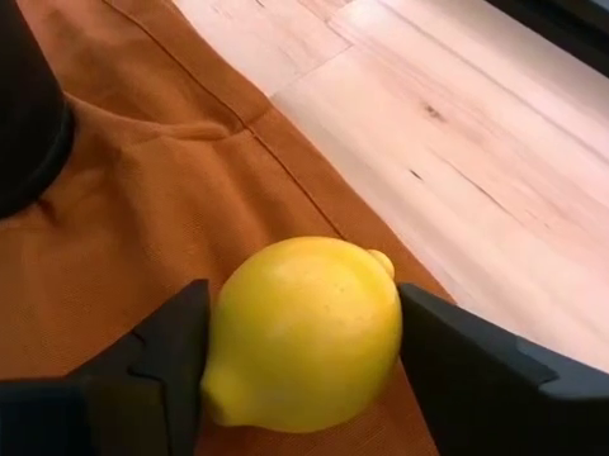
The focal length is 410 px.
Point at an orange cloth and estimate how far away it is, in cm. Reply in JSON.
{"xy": [194, 181], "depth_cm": 13.5}
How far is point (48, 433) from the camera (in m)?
0.036
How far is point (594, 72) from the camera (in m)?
0.160
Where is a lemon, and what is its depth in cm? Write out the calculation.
Position in the image: (305, 318)
Edge pixels: (293, 431), (314, 237)
Span in pixels = sqrt((314 - 293)^2 + (431 - 237)^2) = 195 px
Actual span ≈ 4.5 cm
Distance from the camera = focal length * actual span / span in pixels = 410 * 4.5 / 195 = 9.5 cm
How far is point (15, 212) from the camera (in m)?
0.134
